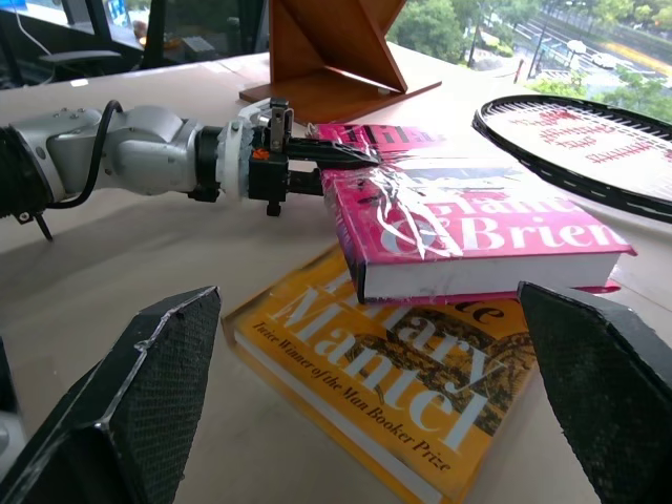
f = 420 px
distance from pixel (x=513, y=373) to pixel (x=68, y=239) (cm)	33.4
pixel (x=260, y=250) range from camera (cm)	32.7
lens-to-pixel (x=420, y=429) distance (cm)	19.1
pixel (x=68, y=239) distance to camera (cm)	32.9
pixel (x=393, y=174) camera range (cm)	30.1
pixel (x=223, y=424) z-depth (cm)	21.4
